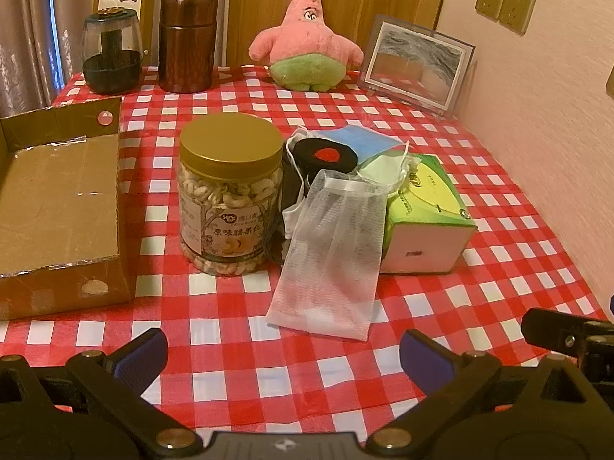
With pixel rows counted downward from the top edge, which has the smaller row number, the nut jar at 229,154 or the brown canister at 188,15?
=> the brown canister
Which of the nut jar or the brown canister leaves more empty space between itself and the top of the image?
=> the nut jar
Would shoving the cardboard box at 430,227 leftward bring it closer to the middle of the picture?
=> yes
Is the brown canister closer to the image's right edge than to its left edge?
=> no
